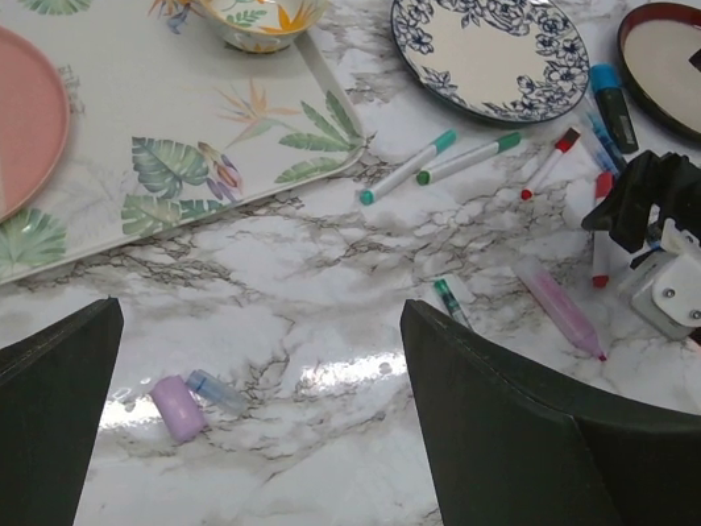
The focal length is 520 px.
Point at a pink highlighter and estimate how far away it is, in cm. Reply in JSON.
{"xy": [550, 294], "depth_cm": 42.7}
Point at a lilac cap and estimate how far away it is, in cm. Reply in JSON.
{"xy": [181, 413], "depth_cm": 34.7}
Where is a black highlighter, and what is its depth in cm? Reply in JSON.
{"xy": [609, 95], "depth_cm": 53.6}
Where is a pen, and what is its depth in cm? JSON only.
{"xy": [442, 143], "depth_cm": 47.9}
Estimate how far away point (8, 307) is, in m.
0.37
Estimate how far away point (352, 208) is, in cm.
44.7
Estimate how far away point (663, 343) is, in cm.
44.1
